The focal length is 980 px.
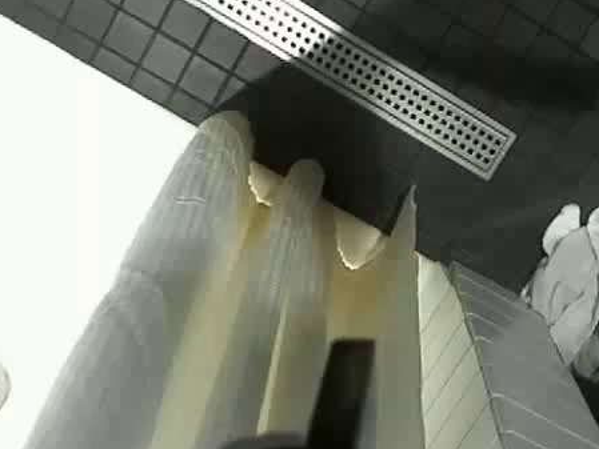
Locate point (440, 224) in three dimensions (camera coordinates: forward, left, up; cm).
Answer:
(164.9, -24.0, 0.0)

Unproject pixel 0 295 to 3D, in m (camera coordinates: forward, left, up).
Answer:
(1.404, 0.395, -0.098)

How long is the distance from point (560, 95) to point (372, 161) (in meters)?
0.327

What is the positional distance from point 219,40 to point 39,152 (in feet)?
1.086

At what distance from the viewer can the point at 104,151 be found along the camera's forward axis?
137.6cm

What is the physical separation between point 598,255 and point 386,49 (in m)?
0.514

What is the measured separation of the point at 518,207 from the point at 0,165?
79.9 cm

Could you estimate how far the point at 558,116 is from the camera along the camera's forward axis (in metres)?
1.580

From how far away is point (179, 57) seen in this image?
60.96 inches

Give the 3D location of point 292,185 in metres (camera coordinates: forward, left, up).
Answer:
(1.604, 0.007, 0.061)

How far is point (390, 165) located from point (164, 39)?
39.7cm

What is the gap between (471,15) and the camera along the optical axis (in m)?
1.540

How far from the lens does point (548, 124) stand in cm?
158.6

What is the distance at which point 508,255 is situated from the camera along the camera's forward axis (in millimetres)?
1663

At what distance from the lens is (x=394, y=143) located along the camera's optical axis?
1605 mm

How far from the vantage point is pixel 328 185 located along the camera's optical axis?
64.45 inches

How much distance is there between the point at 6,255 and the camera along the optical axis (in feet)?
4.572
